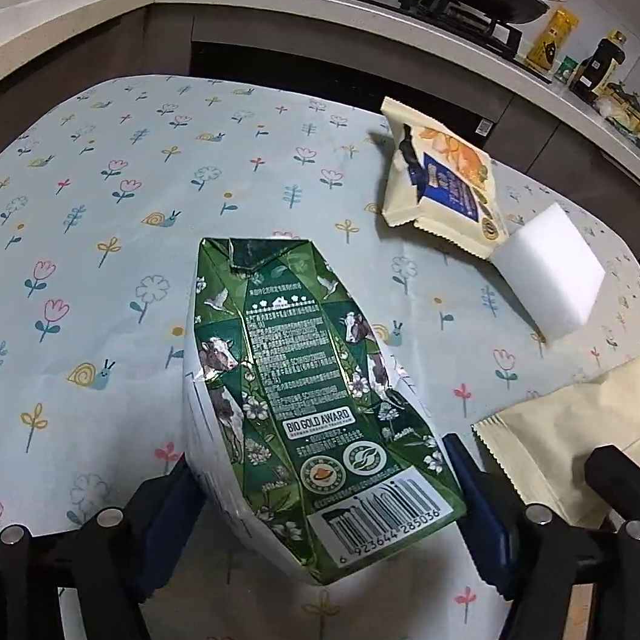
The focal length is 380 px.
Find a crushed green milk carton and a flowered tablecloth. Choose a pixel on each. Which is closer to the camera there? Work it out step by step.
Crushed green milk carton: at (296, 385), depth ≈ 10.5 cm
Flowered tablecloth: at (16, 341), depth ≈ 13.4 cm
Depths: 10.5 < 13.4
Answer: crushed green milk carton
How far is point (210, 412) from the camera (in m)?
0.097
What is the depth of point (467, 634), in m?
0.113
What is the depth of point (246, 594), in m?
0.110
